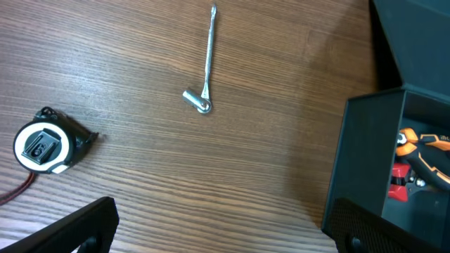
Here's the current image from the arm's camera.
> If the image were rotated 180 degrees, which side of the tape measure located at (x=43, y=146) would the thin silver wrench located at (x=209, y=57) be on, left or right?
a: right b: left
b
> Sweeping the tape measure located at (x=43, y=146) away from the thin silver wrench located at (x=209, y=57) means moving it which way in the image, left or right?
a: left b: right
a
